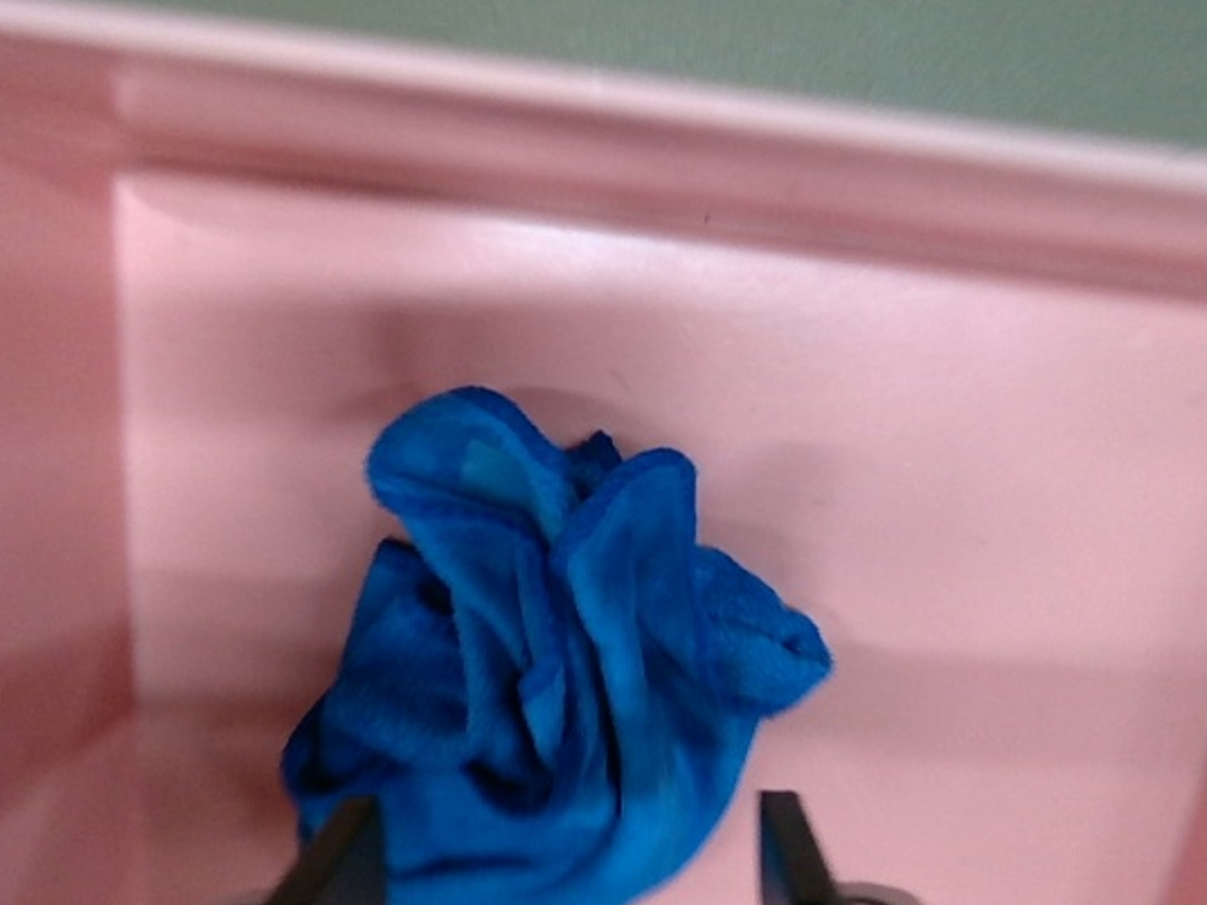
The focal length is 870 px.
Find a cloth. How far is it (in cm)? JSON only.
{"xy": [559, 676], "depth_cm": 19.7}
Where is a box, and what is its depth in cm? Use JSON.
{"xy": [994, 383], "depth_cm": 21.0}
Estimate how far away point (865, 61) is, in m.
0.185
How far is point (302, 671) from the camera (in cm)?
23.3
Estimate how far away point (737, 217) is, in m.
0.190
